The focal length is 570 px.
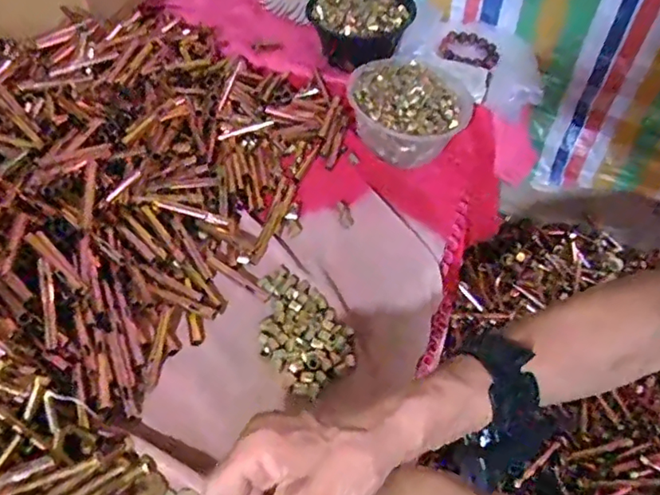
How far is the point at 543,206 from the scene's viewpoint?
3.922ft

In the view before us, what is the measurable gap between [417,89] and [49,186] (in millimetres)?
447

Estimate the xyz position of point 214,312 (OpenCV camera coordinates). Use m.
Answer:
(-0.118, 0.066, 0.583)

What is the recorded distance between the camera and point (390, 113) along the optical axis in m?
0.706

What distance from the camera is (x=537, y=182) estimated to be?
1146mm

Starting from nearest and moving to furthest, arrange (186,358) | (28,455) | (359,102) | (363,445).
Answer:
1. (363,445)
2. (28,455)
3. (186,358)
4. (359,102)

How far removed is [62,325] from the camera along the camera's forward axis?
1.737 feet

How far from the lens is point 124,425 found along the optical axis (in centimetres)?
50.5

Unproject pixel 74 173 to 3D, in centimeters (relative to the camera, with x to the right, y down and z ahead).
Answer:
(-27.4, -7.9, 61.3)

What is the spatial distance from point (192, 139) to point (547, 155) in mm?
744

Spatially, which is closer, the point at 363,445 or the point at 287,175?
the point at 363,445

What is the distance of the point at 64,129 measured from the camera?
0.681m

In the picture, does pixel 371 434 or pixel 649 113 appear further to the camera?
pixel 649 113

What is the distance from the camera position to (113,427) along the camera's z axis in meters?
0.495

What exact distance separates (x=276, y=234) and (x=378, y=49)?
35.1cm

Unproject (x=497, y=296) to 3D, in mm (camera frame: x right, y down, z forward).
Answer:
(317, 92, 1064)

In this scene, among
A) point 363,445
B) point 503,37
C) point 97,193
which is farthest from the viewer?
point 503,37

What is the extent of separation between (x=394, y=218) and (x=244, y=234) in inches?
7.20

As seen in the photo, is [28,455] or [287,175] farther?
[287,175]

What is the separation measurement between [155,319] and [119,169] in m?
0.177

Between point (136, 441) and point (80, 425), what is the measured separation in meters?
0.051

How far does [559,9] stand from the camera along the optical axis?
0.904 metres

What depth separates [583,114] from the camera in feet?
3.340
